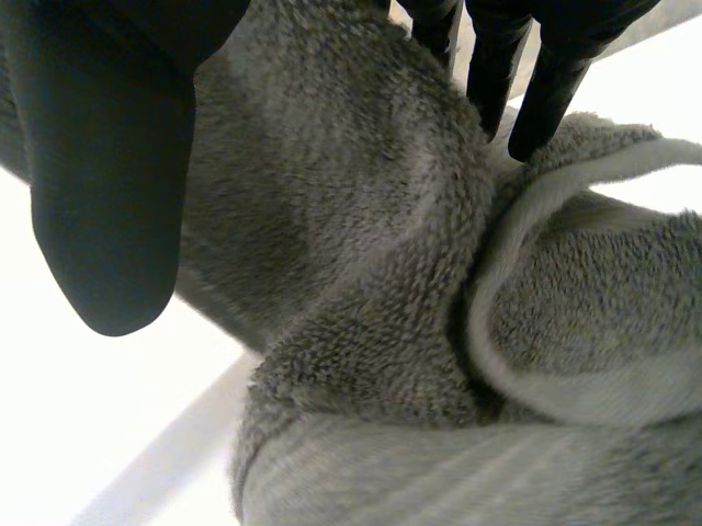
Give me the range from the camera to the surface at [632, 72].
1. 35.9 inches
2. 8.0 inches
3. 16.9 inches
3
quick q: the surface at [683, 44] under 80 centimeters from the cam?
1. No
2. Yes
2
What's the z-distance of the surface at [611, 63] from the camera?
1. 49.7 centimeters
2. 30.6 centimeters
1
